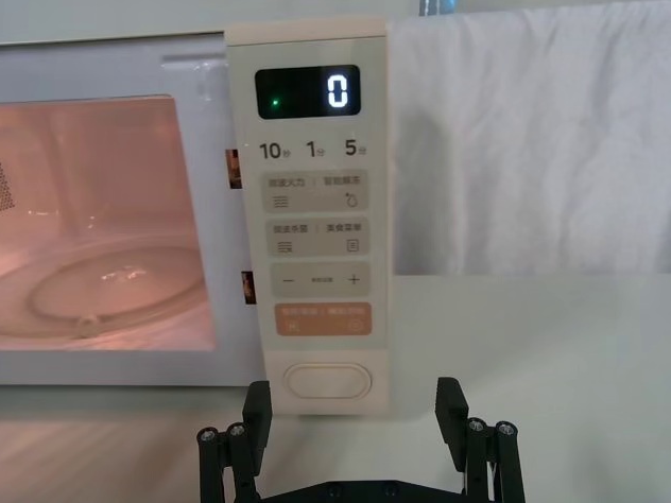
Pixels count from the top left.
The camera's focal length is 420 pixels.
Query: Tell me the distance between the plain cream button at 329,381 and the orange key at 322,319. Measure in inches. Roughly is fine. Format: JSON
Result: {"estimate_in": 2}
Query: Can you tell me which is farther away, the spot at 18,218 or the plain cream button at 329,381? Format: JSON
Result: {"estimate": "spot at 18,218"}
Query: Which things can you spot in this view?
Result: I can see an open microwave with a control panel, a white cloth, a pale surface and two black gripper fingers.
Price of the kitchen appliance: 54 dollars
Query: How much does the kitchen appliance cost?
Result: 54 dollars
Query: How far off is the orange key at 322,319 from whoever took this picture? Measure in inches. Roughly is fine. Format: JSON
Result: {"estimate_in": 10}
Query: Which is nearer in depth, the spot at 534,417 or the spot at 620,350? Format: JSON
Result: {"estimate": "spot at 534,417"}
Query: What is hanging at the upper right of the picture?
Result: A white cloth
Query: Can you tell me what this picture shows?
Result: A black gripper is in front of a light-coloured microwave with its door open, its inside lit up and its display showing 0.
